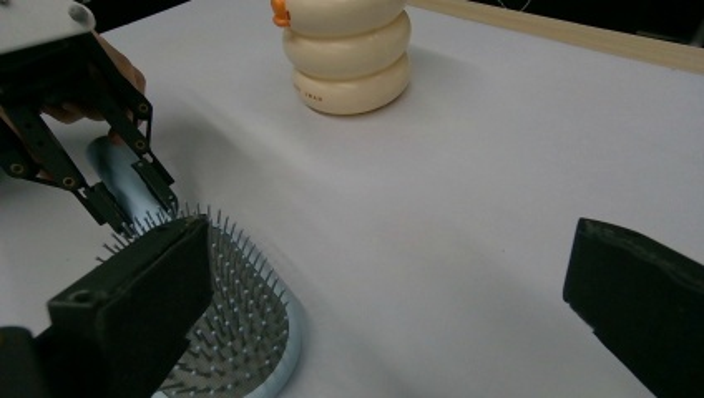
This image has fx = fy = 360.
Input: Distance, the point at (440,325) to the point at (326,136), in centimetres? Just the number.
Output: 17.0
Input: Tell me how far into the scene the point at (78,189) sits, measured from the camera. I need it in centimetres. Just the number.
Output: 20.3
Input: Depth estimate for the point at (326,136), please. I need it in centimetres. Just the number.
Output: 28.5
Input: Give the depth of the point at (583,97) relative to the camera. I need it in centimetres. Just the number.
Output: 28.0
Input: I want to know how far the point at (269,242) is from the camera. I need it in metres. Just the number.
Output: 0.221
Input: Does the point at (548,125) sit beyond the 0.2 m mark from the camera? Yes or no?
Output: Yes
